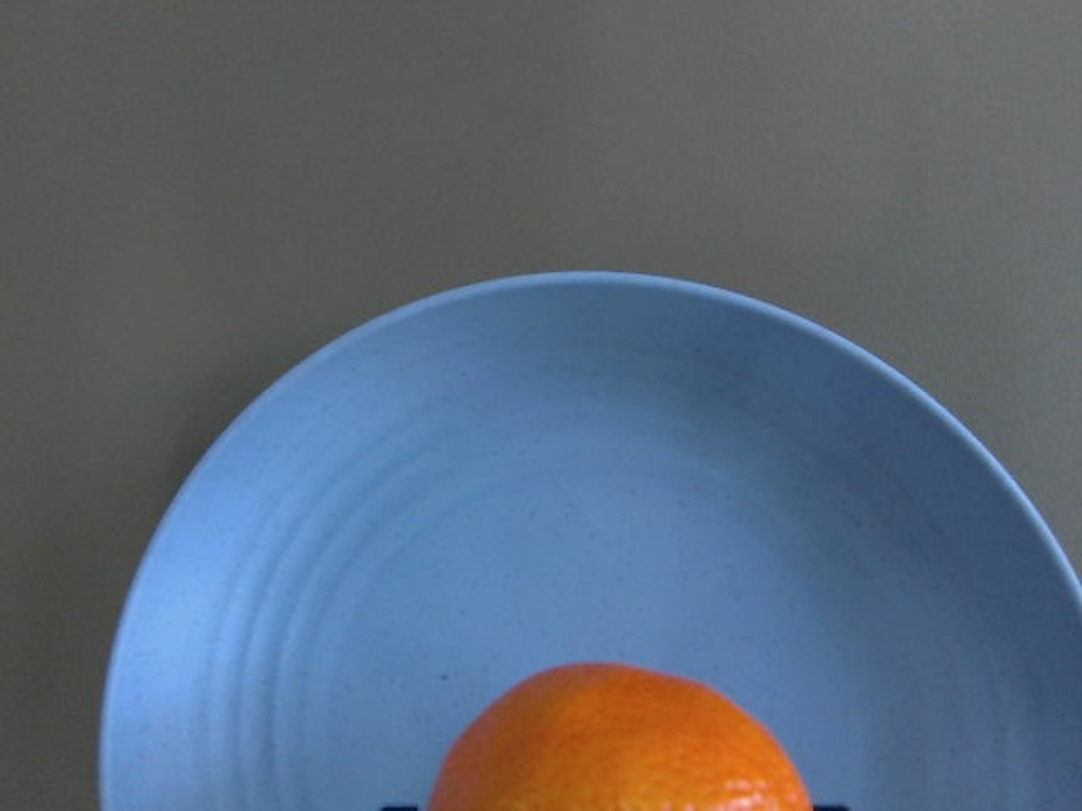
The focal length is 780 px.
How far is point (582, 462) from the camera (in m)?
0.198
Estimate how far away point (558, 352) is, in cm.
18.7
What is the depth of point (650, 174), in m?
0.204
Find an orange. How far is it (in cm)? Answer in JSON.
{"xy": [587, 735], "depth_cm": 13.5}
